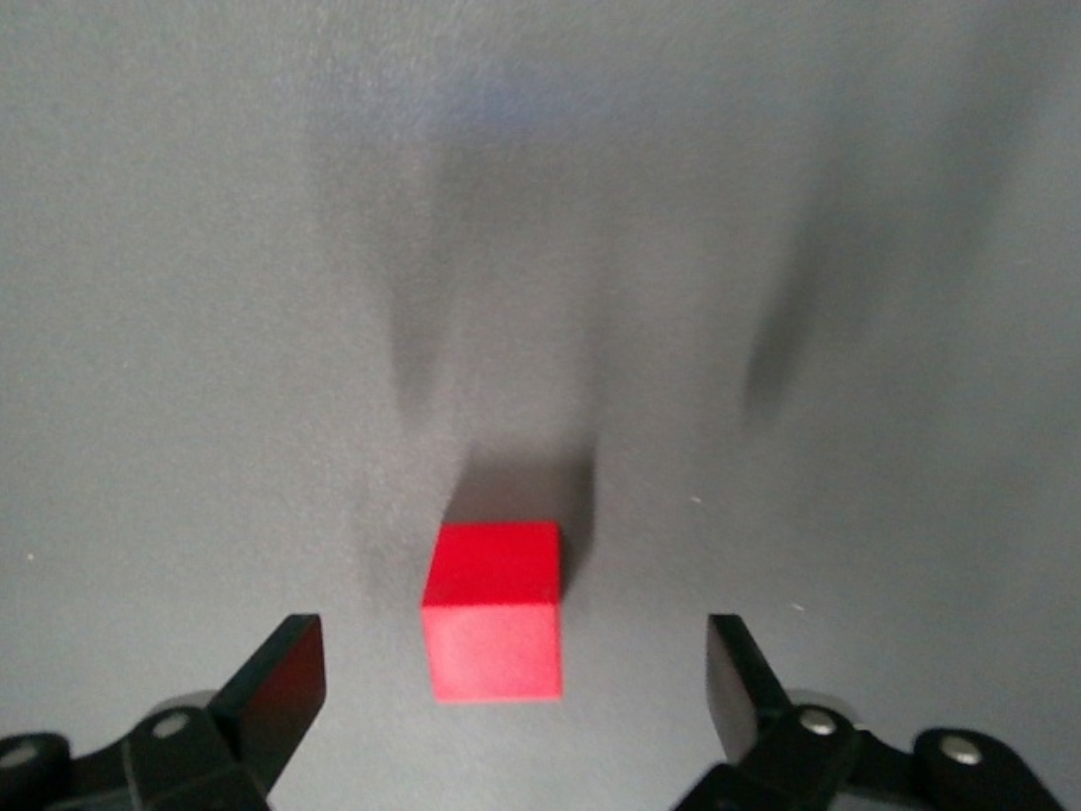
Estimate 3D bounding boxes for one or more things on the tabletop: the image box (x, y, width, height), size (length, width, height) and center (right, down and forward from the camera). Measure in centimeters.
1. red cube: [421, 522, 141, 181], [3.4, 3.3, 3.4], [-1.2, 5.5, 18.1] cm

